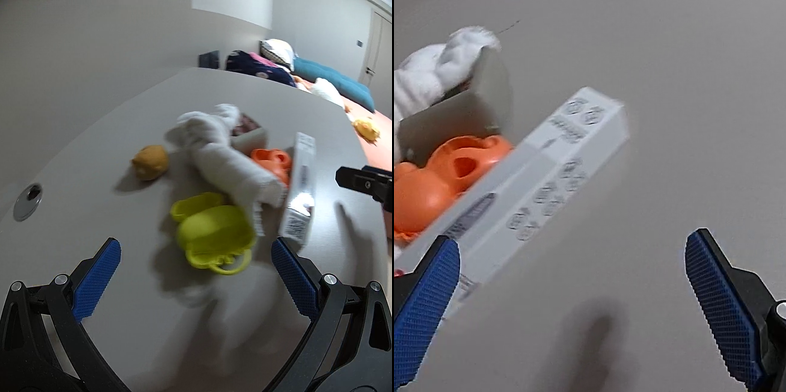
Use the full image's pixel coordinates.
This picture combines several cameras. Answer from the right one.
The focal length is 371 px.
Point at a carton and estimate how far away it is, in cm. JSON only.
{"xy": [524, 184], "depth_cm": 16.2}
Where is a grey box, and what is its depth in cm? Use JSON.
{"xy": [464, 112], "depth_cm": 19.9}
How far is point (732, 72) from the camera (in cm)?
21.4
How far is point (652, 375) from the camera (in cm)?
12.2
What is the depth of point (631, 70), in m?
0.234
